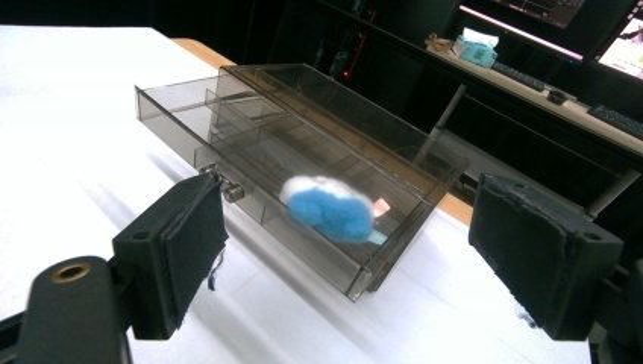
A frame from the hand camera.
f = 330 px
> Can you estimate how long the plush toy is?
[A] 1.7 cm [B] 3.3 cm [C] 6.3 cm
[C] 6.3 cm
